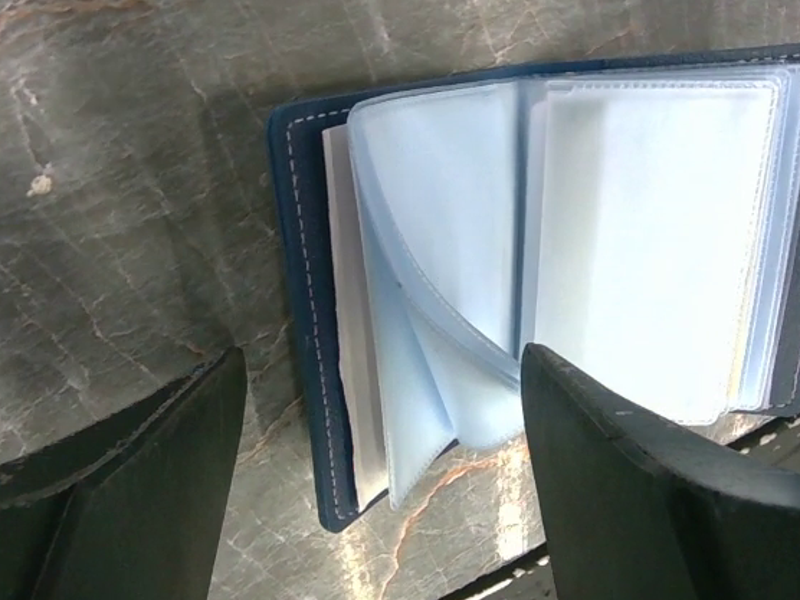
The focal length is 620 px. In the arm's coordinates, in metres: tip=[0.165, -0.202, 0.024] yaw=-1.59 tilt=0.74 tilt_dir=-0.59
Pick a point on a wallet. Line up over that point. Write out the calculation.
Wallet: pixel (574, 206)
Where the gripper would land: (380, 361)
Error right in the image: about 0.052 m
Error up in the image: about 0.034 m
Image right, in the arm's axes = (cos(yaw), sin(yaw)) = (cos(-1.59), sin(-1.59)) = (-0.019, -1.000)
Image up, in the arm's axes = (-sin(yaw), cos(yaw)) = (1.000, -0.019)
Move = error right * image right + error up * image up = 0.052 * (-0.019, -1.000) + 0.034 * (1.000, -0.019) = (0.033, -0.053) m
New position = tip + move = (0.165, -0.202) + (0.033, -0.053) = (0.198, -0.255) m
Length of the move = sqrt(0.033^2 + (-0.053)^2) = 0.062 m
Lined up already (within 0.02 m)? 0.062 >= 0.02, so no
